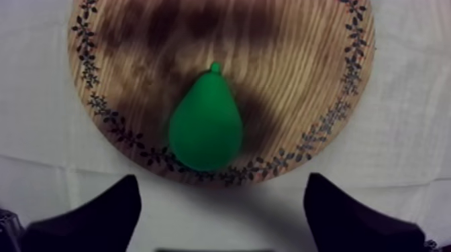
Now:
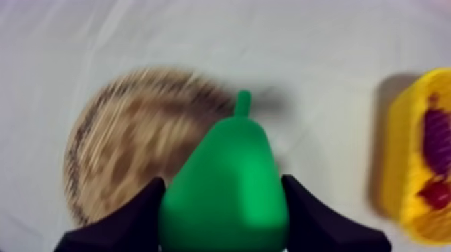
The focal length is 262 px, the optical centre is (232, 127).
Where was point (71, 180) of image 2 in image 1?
[82, 65]
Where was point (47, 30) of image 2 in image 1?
out of view
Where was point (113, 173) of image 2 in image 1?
[149, 34]
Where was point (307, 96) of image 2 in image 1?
out of view
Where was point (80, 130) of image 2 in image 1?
out of view
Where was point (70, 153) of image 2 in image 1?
[76, 25]
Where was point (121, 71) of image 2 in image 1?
out of view
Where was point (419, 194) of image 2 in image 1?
out of view
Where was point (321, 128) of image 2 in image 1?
out of view
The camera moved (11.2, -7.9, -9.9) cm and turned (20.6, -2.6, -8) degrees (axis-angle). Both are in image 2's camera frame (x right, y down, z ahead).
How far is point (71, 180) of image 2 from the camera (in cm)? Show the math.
Match in image 1: (82, 65)
Lens distortion: too large to triangulate
Estimated depth ≈ 34.0 cm
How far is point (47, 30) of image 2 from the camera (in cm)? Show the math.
Match in image 1: out of view, so can't triangulate
Estimated depth ≈ 37.5 cm
